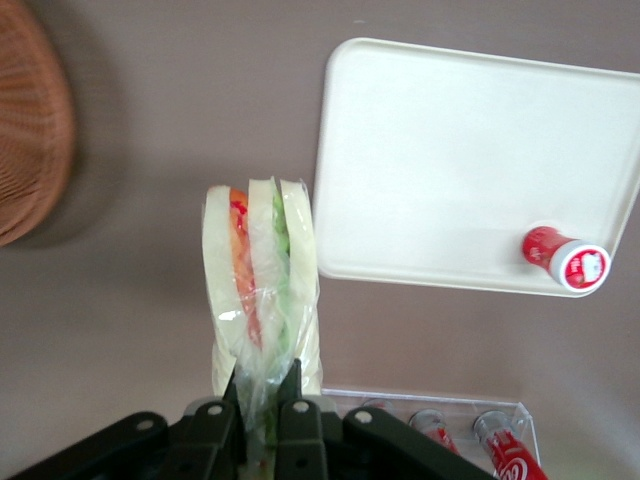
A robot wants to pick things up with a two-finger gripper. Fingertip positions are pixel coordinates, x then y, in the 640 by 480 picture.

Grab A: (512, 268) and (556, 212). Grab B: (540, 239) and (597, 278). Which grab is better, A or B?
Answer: B

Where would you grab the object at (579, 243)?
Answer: [[546, 286], [588, 231]]

